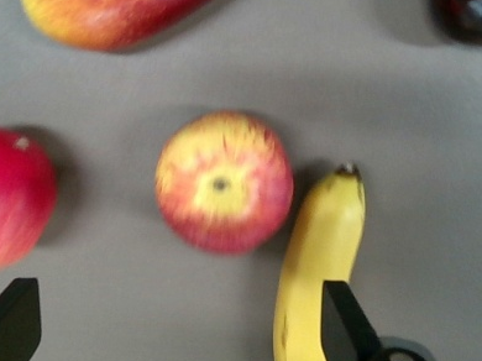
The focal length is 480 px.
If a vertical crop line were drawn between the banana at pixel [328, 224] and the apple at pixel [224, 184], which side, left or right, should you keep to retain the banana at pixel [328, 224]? right
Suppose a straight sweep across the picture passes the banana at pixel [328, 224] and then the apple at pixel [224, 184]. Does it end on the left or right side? left
